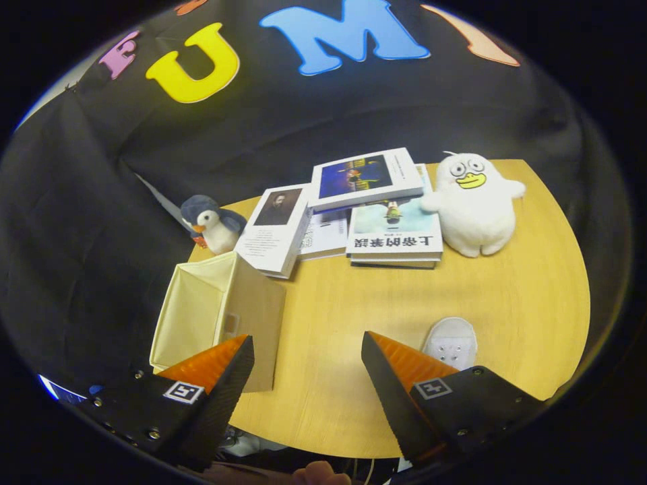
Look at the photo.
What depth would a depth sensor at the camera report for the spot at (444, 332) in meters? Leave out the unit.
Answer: 0.268
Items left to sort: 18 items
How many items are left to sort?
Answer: 18 items
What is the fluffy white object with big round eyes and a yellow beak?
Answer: A plush bird toy
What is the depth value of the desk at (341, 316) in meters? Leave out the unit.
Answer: 0.392
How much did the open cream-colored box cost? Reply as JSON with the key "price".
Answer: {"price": "can't tell from the photo"}
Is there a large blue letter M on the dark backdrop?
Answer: Yes, a large blue M is on the dark backdrop.
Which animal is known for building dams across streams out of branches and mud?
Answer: The beaver is known for building dams out of branches and mud.
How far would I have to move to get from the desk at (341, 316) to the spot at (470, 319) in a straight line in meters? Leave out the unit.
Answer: 0.239
